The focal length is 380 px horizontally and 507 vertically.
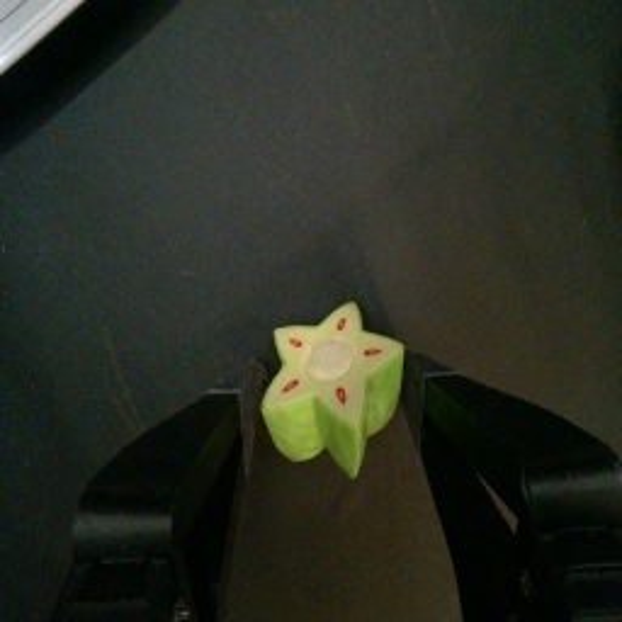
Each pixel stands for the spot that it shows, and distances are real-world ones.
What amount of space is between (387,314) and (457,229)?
35 mm

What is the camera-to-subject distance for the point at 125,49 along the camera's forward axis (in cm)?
12.9

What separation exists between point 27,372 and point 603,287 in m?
0.221

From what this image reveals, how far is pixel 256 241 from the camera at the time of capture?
138 mm

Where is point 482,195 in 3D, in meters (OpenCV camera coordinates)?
(0.063, -0.033, 0.140)

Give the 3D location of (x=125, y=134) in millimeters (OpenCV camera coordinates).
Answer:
(-65, -47, 132)

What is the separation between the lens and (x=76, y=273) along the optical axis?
0.450 ft

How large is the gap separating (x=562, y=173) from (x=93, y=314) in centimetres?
17.8

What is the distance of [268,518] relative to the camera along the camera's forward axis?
0.498ft

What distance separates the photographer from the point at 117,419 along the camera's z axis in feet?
0.474

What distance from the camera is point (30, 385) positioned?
0.464ft

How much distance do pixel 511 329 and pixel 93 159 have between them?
161 millimetres

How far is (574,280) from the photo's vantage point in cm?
14.5

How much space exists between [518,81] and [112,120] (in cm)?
14.4

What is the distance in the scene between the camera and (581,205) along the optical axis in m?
0.142

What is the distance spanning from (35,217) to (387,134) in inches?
5.01

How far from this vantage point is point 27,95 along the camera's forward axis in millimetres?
129

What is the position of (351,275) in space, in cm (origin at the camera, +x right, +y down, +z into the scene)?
(1.4, -1.1, 14.1)
